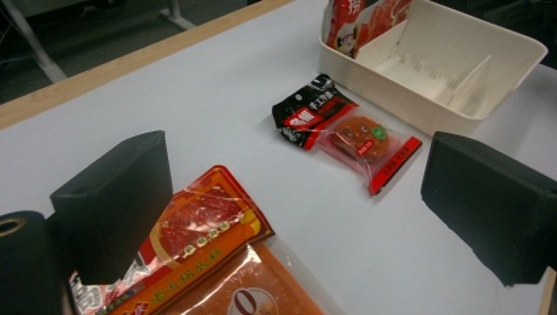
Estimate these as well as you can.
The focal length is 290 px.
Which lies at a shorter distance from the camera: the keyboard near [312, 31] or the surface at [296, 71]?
I don't see a keyboard.
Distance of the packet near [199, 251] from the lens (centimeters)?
23.3 cm
